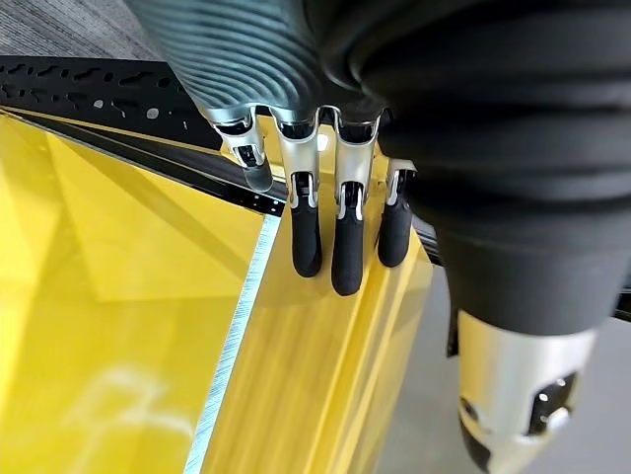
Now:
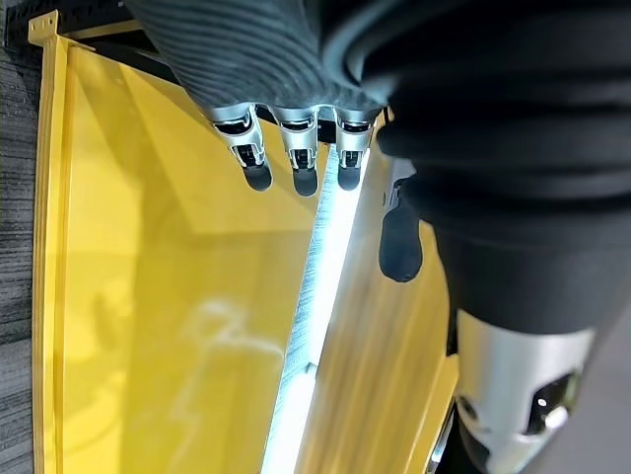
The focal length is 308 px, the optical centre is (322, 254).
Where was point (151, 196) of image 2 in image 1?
[55, 260]
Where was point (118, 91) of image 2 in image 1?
[38, 158]
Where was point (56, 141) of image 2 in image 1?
out of view
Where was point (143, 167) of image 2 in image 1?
[51, 231]
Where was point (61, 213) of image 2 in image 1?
out of view
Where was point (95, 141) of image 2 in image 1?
[0, 204]
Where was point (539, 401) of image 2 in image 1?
on the gripper
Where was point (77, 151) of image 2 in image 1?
out of view
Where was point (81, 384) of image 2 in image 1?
out of view
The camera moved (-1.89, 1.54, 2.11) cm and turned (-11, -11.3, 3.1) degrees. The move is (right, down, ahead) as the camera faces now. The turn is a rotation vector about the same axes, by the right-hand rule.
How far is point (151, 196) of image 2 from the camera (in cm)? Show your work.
In image 1: (55, 260)
Lens distortion: small
With the camera's turn undone = (55, 260) rotated by (11, 11.3, -3.1) degrees = (144, 215)
Shift in y = 215 - 196 = 19 px
Pixels from centre = 215 - 254 = -39 px
Depth = (focal length * move down - pixels from centre * move ahead) / shift = (308 * 1.54 - (-39) * 2.11) / 19 = (474.32 - (-82.29)) / 19 = 556.61 / 19 = 29.3 cm
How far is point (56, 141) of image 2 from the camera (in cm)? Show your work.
In image 1: out of view, so can't triangulate
Depth: about 23.5 cm
